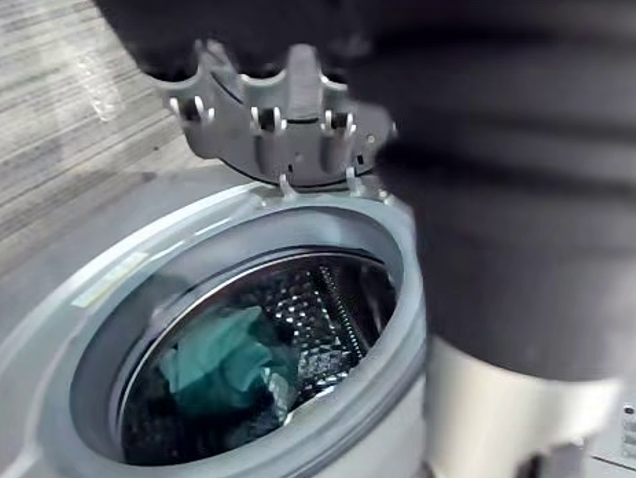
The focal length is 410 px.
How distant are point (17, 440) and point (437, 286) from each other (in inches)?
14.36

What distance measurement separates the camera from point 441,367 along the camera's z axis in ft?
0.24

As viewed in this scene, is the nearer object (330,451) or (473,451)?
(473,451)

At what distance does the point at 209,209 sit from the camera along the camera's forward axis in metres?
0.54

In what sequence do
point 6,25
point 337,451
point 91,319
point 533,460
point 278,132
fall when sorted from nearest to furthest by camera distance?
1. point 533,460
2. point 278,132
3. point 337,451
4. point 91,319
5. point 6,25

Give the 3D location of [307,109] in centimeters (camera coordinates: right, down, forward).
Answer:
(-0.5, -5.2, 16.6)

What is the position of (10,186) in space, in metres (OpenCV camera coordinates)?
(-0.445, -0.077, 0.586)

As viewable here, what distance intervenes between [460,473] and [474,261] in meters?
0.04

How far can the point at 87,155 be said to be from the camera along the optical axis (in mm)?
675

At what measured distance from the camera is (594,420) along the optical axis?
64 millimetres

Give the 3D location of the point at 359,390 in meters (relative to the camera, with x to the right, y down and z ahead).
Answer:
(0.023, 0.087, 0.238)

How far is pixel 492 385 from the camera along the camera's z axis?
0.07 m

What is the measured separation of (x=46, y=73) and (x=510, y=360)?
0.76m

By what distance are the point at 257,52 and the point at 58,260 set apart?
56.7 cm

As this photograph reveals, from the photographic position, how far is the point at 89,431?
310 mm

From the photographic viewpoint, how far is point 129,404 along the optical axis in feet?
1.32

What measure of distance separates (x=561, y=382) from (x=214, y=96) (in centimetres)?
15.0

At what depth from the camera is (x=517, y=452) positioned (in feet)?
0.22

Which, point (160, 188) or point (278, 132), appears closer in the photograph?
point (278, 132)

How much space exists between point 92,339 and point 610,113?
0.45 meters

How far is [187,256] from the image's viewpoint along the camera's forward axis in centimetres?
50.0

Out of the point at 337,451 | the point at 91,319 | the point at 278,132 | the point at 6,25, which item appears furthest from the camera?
the point at 6,25
